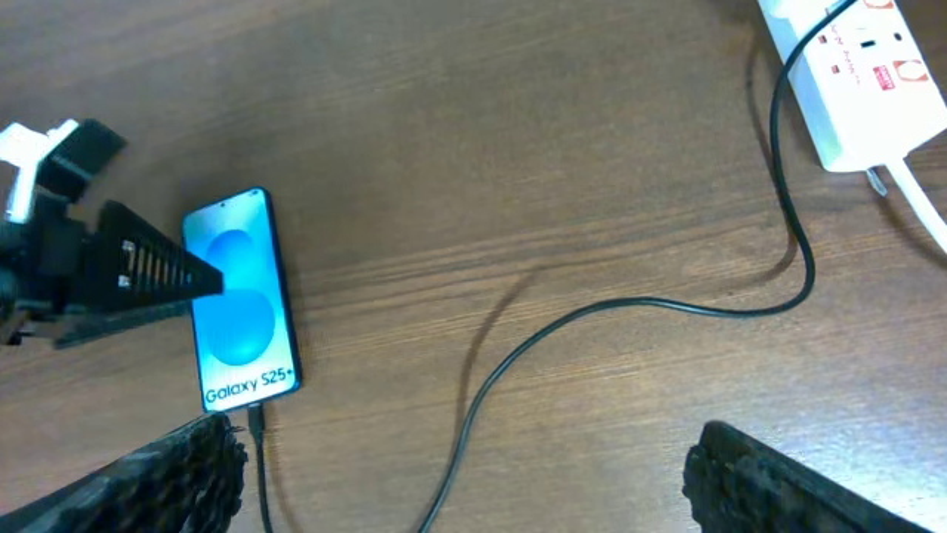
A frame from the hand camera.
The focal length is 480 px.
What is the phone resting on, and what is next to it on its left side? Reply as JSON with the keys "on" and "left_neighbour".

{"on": "brown wooden surface", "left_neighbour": "black gripper-like device"}

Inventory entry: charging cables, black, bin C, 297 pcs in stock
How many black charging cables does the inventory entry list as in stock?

The entry lists 297 pcs of black charging cables in stock.

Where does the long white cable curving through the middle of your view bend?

That cable is black, not white; it bends sharply on the right.

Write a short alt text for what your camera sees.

Smartphone, cables and power strip on brown wood

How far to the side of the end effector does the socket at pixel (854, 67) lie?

Seen from the wrist camera, the socket at pixel (854, 67) is offset from the fingertips by 0.237m right.

